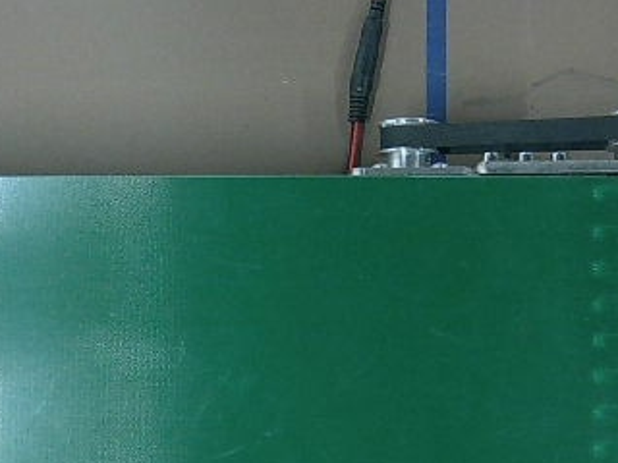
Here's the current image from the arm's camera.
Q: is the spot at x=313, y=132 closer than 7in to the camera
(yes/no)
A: No.
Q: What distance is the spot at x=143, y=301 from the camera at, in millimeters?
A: About 369mm.
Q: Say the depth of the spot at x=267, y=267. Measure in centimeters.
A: About 37cm.
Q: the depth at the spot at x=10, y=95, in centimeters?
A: About 44cm.
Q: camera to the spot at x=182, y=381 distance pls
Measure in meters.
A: About 0.37m.
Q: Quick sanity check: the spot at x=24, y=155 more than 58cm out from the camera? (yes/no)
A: No.
